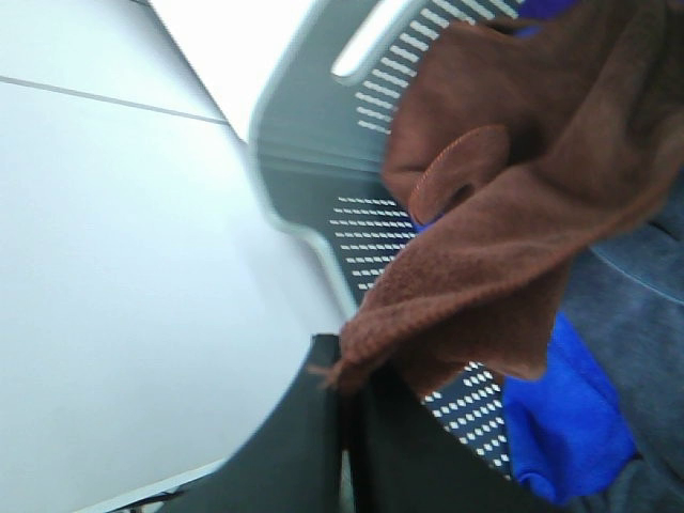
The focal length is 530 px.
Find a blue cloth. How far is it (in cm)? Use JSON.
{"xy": [566, 418], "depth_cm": 35.2}
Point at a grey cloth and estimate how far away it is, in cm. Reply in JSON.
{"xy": [631, 300], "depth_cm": 32.9}
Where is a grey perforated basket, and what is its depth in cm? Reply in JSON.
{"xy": [311, 138], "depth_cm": 39.1}
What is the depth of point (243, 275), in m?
0.520
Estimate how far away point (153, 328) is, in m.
0.415
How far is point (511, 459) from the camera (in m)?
0.348
